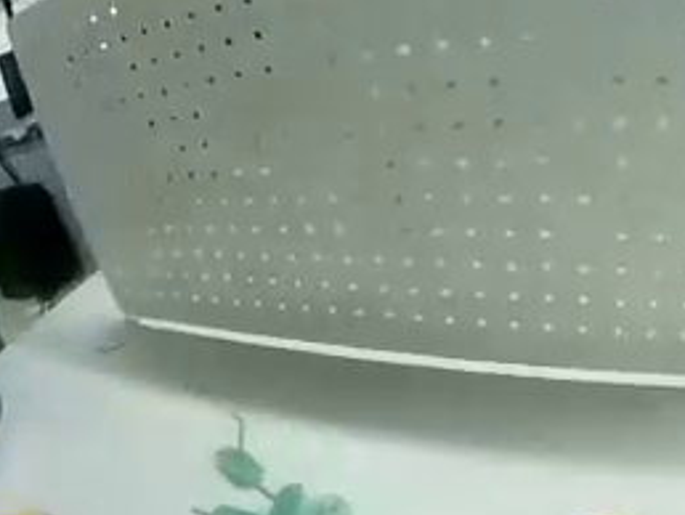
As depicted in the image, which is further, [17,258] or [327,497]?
[17,258]

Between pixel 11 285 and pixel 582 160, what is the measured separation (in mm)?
2963

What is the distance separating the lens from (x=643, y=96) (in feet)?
0.926

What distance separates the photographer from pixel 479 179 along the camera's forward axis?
0.356 m

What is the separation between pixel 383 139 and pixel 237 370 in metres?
0.266

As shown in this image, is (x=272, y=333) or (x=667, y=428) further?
(x=272, y=333)

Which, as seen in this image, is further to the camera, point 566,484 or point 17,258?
point 17,258

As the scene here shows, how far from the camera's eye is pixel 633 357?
374 mm

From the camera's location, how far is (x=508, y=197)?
1.164 feet

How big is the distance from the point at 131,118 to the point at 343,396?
30.0cm

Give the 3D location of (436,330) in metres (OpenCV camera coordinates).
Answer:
(0.075, 0.058, 0.441)

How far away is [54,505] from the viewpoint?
393mm

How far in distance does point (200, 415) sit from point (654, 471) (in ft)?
1.200

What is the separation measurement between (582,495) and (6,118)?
157.81 inches

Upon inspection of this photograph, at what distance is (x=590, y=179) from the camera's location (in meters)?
0.323

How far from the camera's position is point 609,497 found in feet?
1.015

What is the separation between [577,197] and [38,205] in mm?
2701

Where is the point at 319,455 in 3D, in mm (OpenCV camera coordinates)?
(-16, 148, 403)

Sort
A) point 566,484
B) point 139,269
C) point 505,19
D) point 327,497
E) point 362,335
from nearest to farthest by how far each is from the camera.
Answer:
point 505,19, point 566,484, point 327,497, point 362,335, point 139,269

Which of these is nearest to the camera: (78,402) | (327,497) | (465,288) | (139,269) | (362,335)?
(327,497)

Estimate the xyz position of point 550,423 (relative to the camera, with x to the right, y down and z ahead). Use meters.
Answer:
(0.153, 0.120, 0.378)

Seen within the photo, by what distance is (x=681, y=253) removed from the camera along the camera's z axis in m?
0.319

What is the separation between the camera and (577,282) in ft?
1.197
